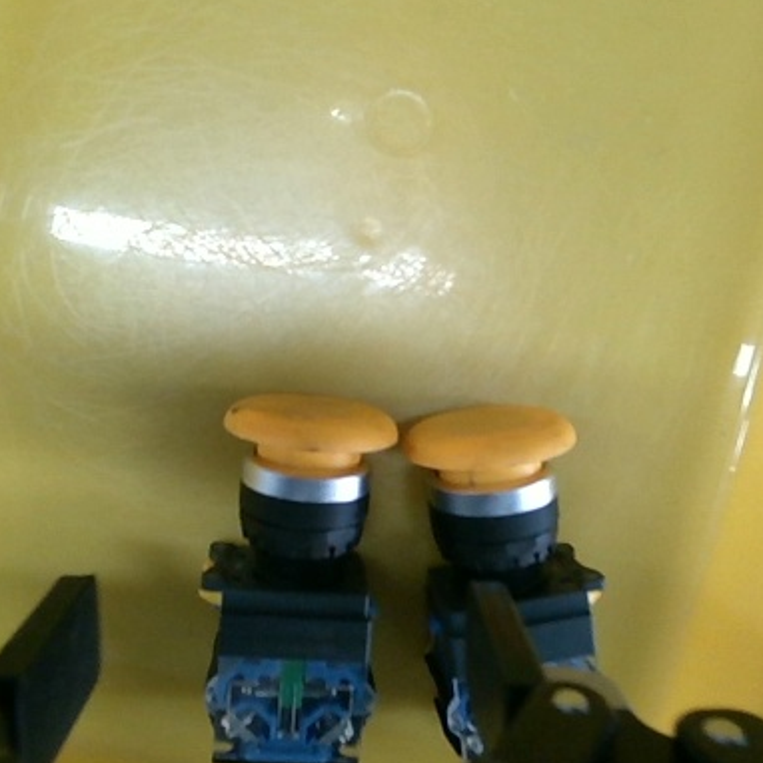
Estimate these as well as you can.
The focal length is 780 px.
Looking at this photo, what's the depth of the yellow-capped button seen at [490, 446]?
Options: 8.4 centimetres | 17.0 centimetres
Answer: 17.0 centimetres
What distance separates the yellow-capped button seen at [490, 446] from the yellow tray seen at [130, 138]?
Options: 11.2 centimetres | 17.1 centimetres | 25.9 centimetres | 7.4 centimetres
Answer: 11.2 centimetres
Work out how long the yellow-capped button seen at [490, 446] is.
Options: 3.7 centimetres | 16.9 centimetres | 7.9 centimetres
Answer: 3.7 centimetres
What's the z-distance of the yellow tray from the camera?
Options: 34.5 centimetres | 18.8 centimetres | 10.3 centimetres
Answer: 18.8 centimetres
